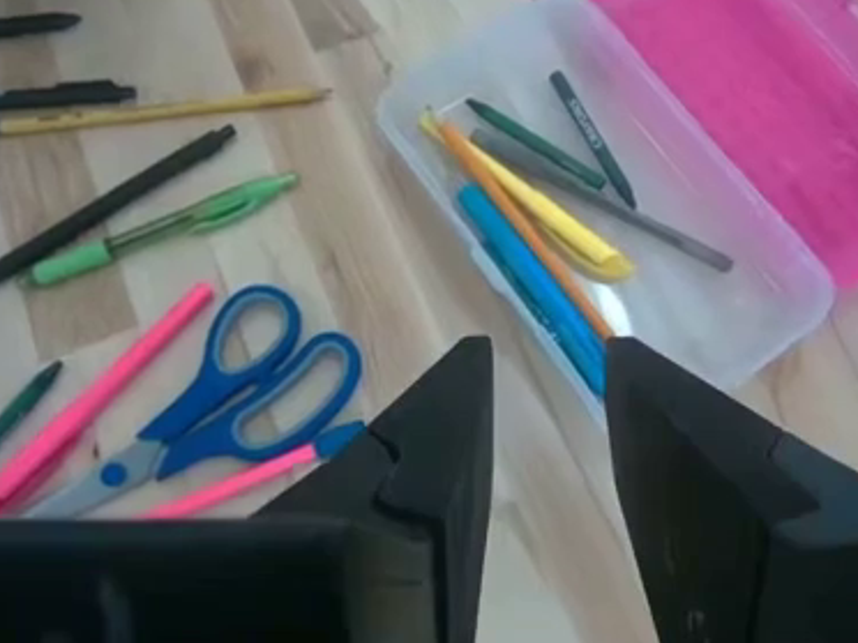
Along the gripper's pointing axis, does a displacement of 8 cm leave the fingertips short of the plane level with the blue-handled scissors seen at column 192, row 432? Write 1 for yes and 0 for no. 1
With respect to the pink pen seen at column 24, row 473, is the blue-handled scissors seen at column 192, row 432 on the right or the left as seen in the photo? right
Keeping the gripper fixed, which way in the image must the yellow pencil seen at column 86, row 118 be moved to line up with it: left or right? right
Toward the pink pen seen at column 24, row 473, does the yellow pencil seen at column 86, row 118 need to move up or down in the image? down
